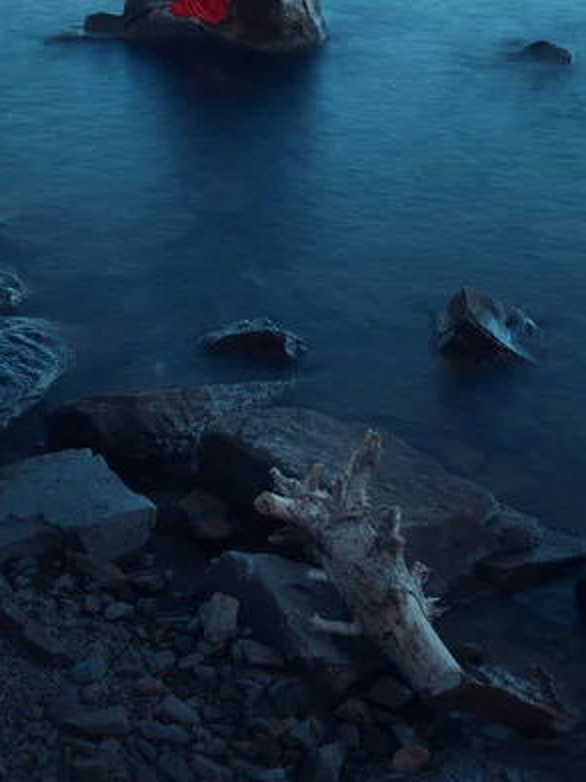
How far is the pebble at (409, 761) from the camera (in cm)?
745.7
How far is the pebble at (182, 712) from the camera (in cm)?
753.1
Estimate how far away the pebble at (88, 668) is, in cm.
772.3
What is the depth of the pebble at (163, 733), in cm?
737.1
